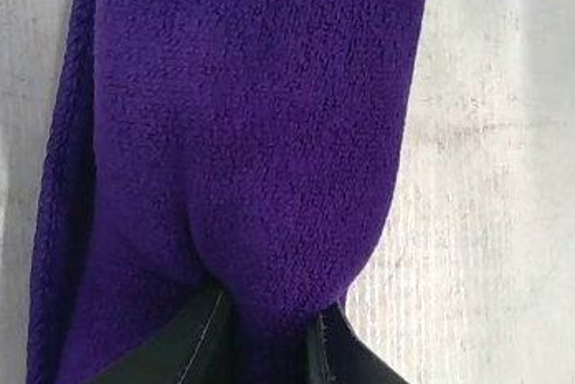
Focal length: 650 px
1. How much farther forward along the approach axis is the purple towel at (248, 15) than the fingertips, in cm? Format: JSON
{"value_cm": 1.8}
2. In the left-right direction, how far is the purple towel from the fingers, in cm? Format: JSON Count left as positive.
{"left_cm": 0.3}
